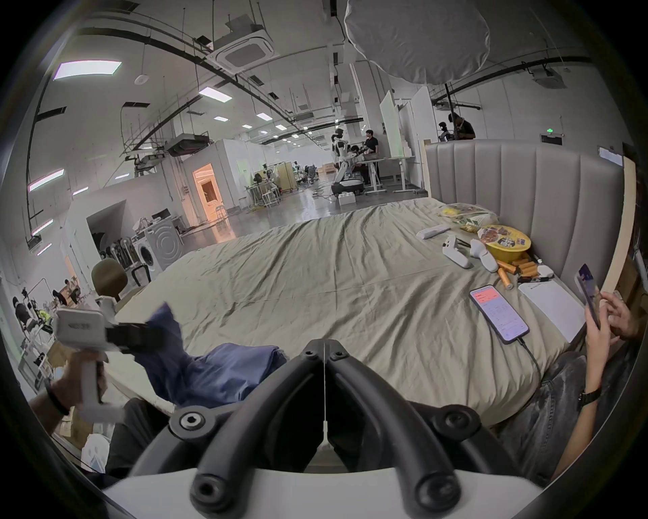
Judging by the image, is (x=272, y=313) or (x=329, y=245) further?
(x=329, y=245)

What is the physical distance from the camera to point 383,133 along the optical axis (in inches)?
182.16

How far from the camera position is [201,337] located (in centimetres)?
43.2

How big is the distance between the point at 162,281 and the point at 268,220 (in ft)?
10.828

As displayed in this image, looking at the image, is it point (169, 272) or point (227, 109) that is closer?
point (169, 272)

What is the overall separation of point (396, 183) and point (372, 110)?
254.0cm

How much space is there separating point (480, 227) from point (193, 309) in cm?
102.6

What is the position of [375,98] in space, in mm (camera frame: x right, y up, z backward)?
(1506, 4754, -4232)

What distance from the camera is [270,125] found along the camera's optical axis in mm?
6272

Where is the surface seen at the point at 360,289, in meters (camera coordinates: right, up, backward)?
(0.094, -0.076, -0.488)

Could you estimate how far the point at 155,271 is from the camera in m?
2.099

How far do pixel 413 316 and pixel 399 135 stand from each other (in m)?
3.984

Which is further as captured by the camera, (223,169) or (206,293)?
(223,169)

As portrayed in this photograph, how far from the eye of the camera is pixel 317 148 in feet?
21.432

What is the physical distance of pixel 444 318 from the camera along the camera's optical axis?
33.2 cm

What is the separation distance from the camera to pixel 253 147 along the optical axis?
21.655ft

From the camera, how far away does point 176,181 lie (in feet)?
18.361

